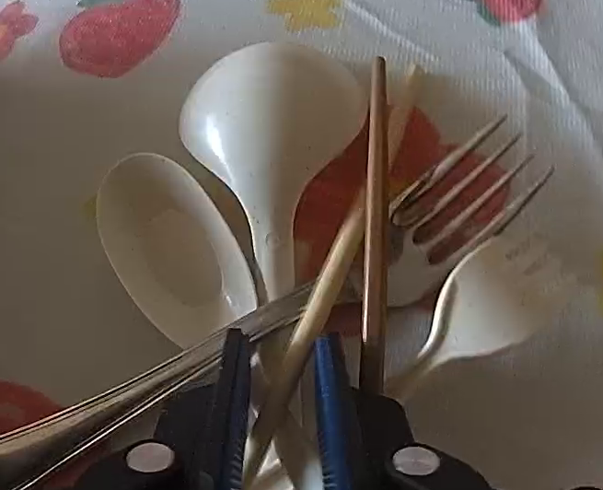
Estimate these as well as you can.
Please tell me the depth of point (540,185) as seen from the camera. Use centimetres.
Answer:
15.1 centimetres.
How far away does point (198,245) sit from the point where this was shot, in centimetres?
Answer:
15.2 centimetres.
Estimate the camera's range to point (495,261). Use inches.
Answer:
5.0 inches.
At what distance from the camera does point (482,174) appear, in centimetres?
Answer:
15.5 centimetres.
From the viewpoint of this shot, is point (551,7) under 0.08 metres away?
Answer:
No.
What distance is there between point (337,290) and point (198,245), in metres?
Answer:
0.041 metres.
